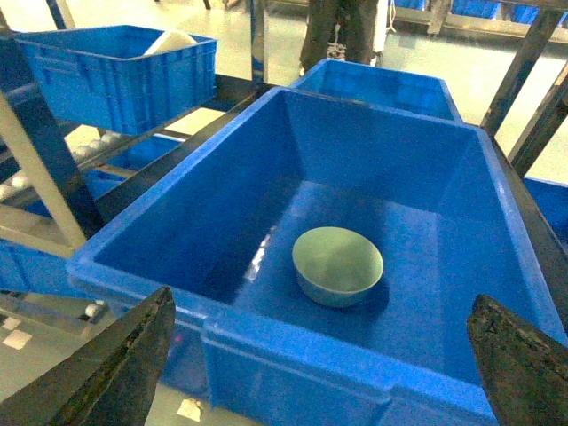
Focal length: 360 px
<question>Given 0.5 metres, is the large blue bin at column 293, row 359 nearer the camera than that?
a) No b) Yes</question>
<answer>b) Yes</answer>
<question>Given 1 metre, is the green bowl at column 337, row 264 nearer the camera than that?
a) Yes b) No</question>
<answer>a) Yes</answer>
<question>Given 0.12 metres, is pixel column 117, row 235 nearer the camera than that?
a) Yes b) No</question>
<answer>b) No</answer>
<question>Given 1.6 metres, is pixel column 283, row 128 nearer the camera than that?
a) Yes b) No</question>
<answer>a) Yes</answer>
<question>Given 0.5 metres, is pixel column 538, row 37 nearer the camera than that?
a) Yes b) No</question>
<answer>b) No</answer>
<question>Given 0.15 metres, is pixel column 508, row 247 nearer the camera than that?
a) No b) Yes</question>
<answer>a) No</answer>
